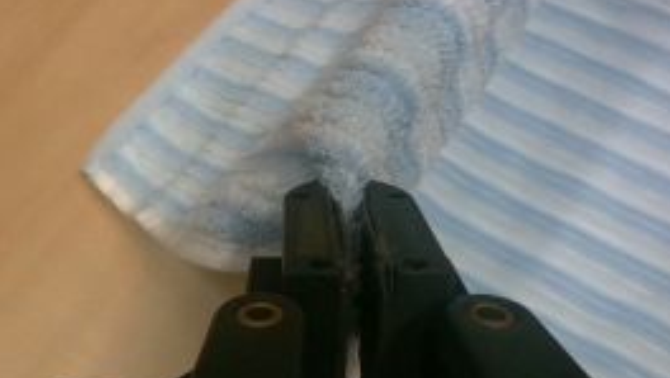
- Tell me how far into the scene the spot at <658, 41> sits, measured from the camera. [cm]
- Around 24.8 cm
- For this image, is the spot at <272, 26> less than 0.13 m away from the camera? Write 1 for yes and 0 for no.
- 0
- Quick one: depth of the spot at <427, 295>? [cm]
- Around 8.0 cm
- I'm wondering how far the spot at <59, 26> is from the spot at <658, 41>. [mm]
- Around 275 mm
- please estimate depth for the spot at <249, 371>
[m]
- Around 0.062 m
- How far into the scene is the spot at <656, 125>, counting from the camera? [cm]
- Around 23.5 cm
